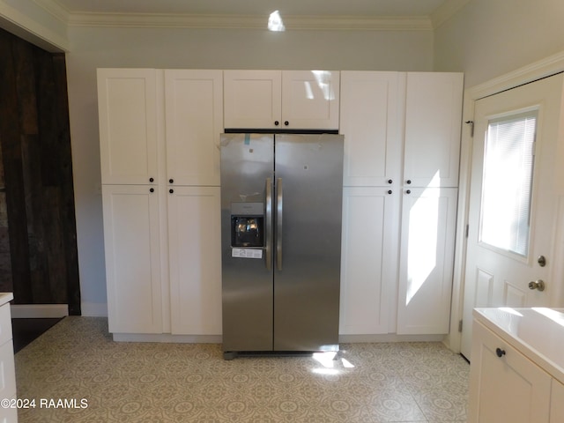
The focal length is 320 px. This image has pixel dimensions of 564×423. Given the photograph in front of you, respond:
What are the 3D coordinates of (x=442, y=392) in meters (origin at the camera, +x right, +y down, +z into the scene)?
(1.04, 1.18, 2.11)

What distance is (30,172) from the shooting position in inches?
119

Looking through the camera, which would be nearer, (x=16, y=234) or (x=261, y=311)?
(x=261, y=311)

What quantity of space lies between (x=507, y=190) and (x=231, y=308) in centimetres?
203

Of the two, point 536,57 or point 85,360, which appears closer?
point 536,57

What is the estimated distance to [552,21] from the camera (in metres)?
1.70

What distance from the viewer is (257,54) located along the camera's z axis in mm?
2949

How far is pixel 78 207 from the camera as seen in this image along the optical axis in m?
3.07

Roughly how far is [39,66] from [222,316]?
2.75 meters

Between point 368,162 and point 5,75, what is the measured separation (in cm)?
315

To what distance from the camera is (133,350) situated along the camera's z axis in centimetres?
258

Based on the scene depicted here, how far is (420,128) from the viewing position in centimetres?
248

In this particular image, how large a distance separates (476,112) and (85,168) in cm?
332

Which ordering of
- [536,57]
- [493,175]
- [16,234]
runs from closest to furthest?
[536,57], [493,175], [16,234]

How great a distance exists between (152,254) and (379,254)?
181cm

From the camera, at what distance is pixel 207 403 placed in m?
2.01

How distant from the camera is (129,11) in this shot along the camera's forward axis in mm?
2775

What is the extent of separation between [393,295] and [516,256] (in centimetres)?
95

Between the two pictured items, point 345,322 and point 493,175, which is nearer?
point 493,175

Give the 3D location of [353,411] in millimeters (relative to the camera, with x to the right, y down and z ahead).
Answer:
(430, 1199, 1940)

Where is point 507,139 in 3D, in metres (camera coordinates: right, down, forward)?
(1.41, -0.45, 2.03)

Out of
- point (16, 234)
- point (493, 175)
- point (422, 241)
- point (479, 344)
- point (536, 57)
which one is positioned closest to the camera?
point (479, 344)

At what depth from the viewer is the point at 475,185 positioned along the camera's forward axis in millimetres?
2328
